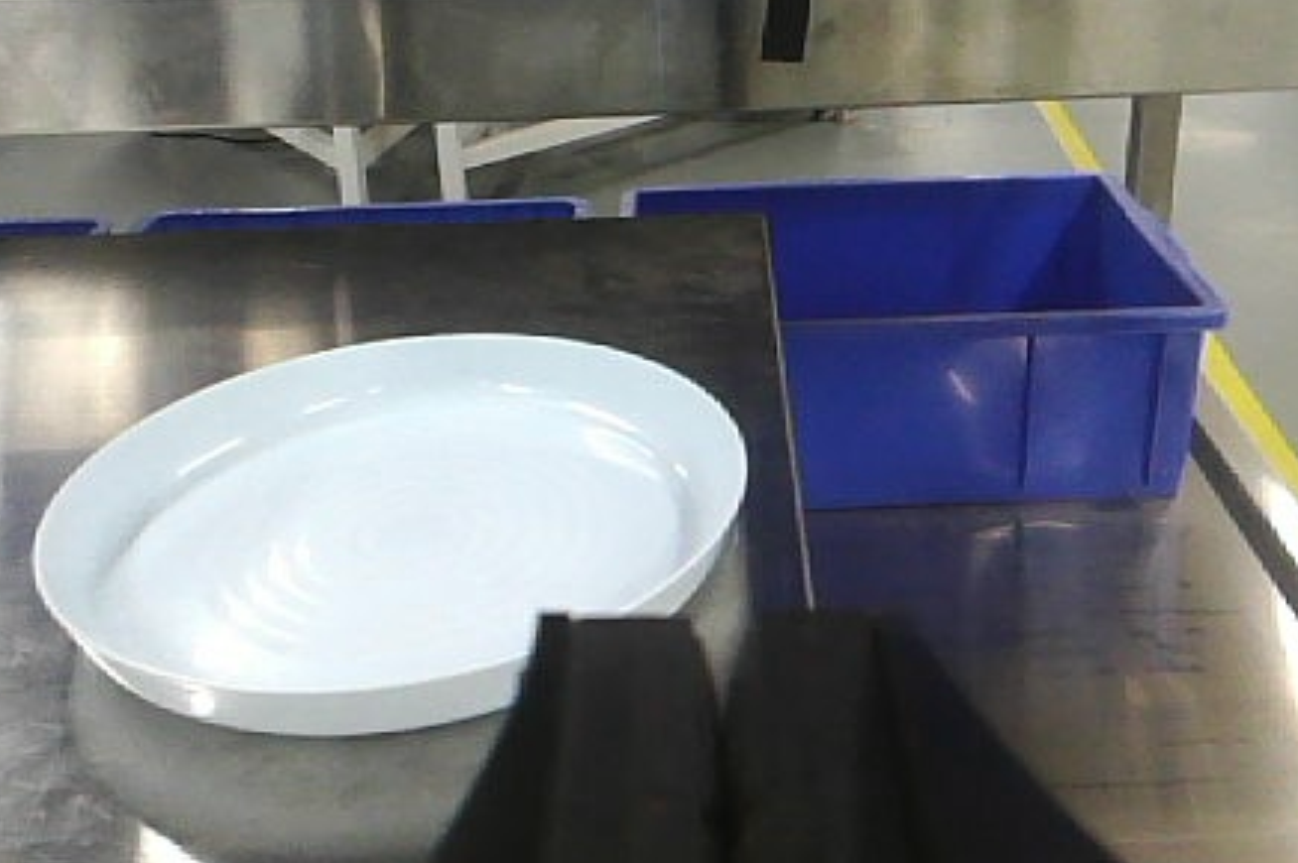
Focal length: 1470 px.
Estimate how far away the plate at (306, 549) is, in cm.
36.1
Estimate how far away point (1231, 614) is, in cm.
101.1
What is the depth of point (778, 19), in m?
0.594
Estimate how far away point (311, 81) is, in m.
0.606
